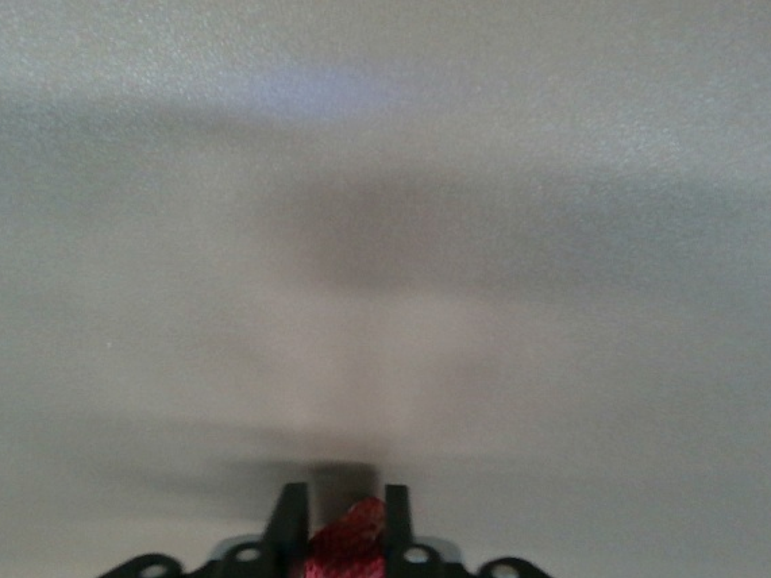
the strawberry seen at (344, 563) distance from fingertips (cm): 2
